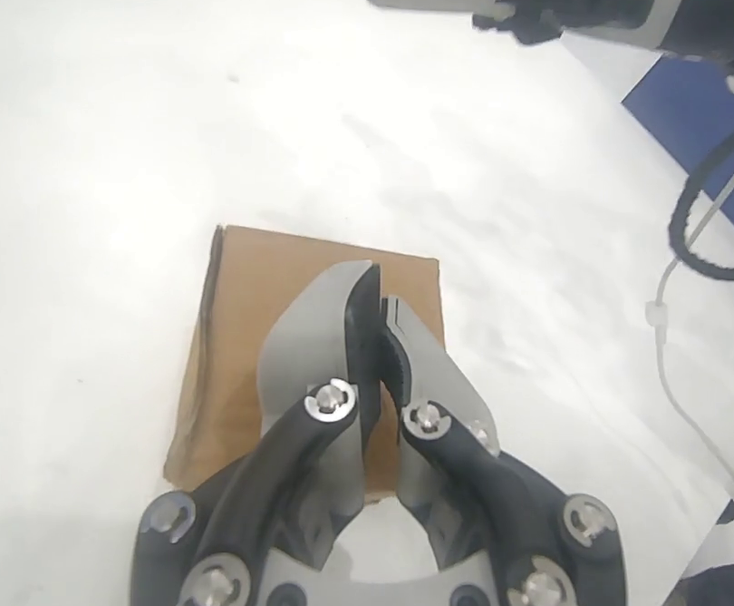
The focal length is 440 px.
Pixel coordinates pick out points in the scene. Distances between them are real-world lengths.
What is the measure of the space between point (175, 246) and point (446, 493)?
0.201 meters

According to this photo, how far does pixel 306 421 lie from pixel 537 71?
0.553 m

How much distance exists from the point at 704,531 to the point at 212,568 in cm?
31.2

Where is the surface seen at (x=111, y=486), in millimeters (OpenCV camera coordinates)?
(-100, 72, 169)

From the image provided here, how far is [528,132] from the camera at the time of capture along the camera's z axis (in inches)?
16.44

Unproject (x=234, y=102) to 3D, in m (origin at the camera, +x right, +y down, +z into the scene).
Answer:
(-0.093, -0.140, 0.304)

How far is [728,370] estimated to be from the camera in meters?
0.333

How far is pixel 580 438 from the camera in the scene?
0.252 metres

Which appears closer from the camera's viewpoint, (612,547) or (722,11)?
(612,547)

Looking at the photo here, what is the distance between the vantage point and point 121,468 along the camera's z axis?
0.173 meters

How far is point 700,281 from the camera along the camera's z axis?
386 mm

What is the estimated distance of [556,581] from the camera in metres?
0.059

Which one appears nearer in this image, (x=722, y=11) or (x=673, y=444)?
(x=722, y=11)

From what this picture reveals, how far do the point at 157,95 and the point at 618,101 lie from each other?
54.4 centimetres

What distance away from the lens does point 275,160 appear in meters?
0.287

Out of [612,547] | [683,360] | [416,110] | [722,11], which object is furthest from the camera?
[416,110]

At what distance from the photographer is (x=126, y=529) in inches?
6.41

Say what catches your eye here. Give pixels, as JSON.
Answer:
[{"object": "white cable", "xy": [684, 414]}]
